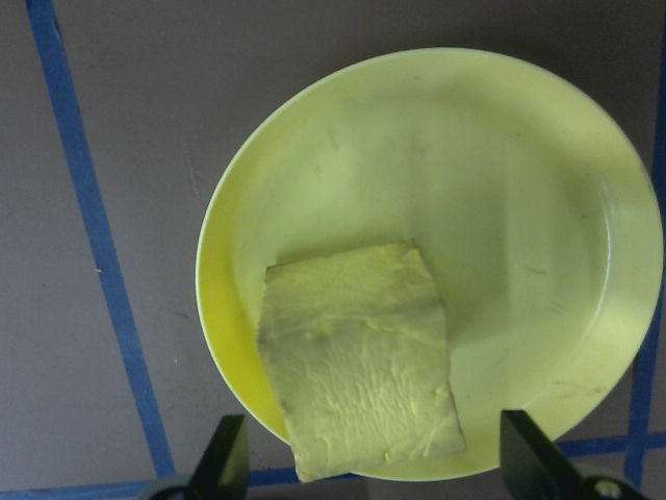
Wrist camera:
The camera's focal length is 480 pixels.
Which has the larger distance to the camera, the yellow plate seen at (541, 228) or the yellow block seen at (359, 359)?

It would be the yellow plate.

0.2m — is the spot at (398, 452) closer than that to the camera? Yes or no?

yes

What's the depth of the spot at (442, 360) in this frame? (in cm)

The camera is 15.8cm from the spot at (442, 360).

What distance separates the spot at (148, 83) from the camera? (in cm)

About 18.6cm.

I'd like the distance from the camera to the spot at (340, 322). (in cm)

The spot at (340, 322) sits about 15.5cm away.

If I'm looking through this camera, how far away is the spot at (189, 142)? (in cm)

Looks like 19.3cm.

